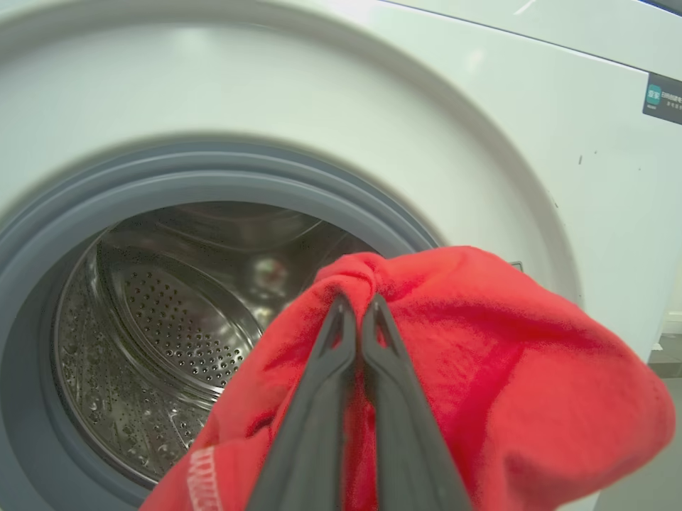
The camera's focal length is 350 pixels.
Is the separation between the washing machine at (x=542, y=143) and the camera under 100 mm?
Answer:
Nope.
I'm checking: the surface at (x=479, y=169) further than 90 mm from the camera?
Answer:
Yep.
I want to know how far the surface at (x=619, y=239) is from the camera. Roughly is fine.
Answer:
184 mm, roughly.
Looking at this photo, would you say the surface at (x=523, y=216) is nearer to the camera than the surface at (x=485, y=59)?
Answer:
Nope.
